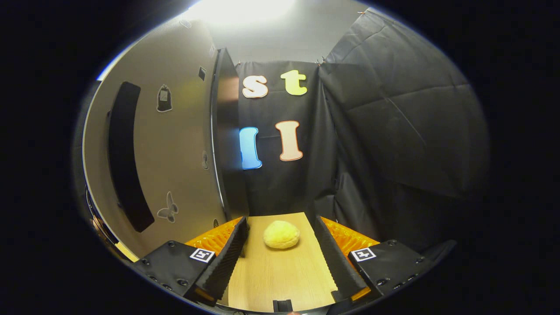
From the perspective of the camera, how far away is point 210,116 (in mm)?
300

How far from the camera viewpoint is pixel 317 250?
15.22 inches

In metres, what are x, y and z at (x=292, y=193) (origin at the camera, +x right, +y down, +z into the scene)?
(0.073, 0.228, 0.839)

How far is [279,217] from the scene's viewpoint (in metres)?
0.711

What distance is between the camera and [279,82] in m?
0.796

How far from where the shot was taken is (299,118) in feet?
2.679

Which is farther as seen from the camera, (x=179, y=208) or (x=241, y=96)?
(x=241, y=96)

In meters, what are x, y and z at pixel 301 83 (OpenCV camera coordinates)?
(0.144, -0.603, 0.819)

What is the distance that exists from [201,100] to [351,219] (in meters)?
0.863

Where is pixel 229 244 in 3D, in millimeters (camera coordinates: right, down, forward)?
(-39, 73, 84)

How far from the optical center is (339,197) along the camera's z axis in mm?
772

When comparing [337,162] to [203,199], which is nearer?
[203,199]

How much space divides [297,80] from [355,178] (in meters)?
0.806

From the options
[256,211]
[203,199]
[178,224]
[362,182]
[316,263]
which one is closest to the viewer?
[178,224]

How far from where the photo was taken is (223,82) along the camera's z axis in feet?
1.095

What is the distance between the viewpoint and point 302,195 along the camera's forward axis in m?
0.852

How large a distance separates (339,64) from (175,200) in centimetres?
92.6

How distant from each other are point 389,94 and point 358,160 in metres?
0.390

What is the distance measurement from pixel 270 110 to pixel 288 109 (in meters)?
0.117

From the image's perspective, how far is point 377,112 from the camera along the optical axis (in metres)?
0.404

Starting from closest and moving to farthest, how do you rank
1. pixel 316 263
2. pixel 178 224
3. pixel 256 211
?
pixel 178 224 → pixel 316 263 → pixel 256 211

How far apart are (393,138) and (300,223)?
58.8cm

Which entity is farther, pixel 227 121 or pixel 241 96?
pixel 241 96
